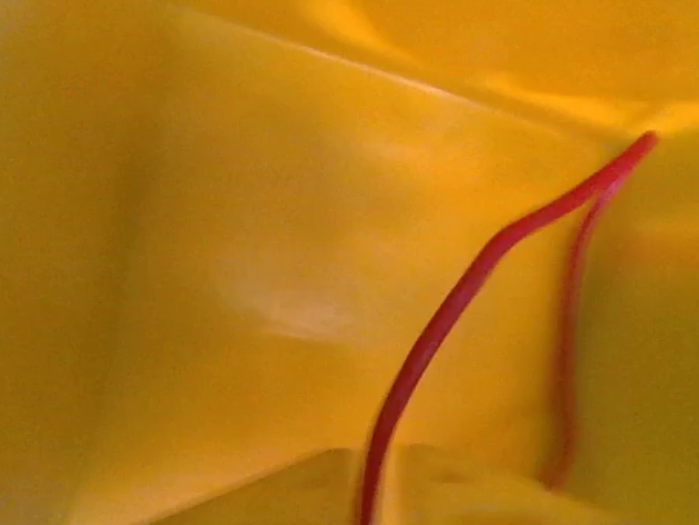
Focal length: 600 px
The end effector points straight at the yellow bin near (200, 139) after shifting 3.2 centimetres left and 4.3 centimetres up.
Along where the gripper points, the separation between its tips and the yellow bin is 3.8 centimetres.
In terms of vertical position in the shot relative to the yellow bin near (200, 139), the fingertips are further down.
